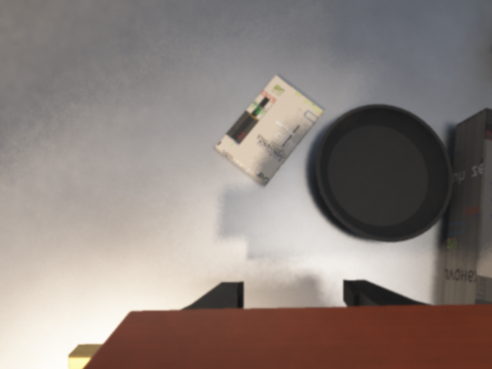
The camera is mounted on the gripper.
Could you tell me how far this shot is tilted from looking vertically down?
12 degrees.

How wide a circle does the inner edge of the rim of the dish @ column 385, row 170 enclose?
3 inches.

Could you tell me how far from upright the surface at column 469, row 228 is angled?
0 degrees.

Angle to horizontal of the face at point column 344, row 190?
0 degrees.

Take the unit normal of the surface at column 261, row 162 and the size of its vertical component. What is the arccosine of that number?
0 degrees.

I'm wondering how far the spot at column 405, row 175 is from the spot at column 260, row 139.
3 inches.

